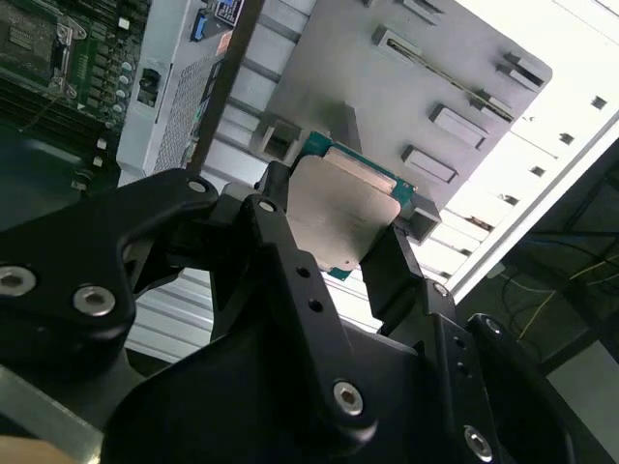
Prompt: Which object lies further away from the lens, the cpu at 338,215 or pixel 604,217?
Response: Pixel 604,217 is farther.

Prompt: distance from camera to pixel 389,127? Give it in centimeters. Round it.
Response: Roughly 38 centimeters.

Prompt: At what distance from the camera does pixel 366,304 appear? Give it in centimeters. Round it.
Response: The camera is 51 centimeters from pixel 366,304.

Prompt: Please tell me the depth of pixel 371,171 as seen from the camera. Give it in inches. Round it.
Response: Somewhere near 5 inches.

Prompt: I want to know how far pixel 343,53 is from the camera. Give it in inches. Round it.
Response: Approximately 13 inches.

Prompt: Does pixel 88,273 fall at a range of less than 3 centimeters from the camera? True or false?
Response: False.

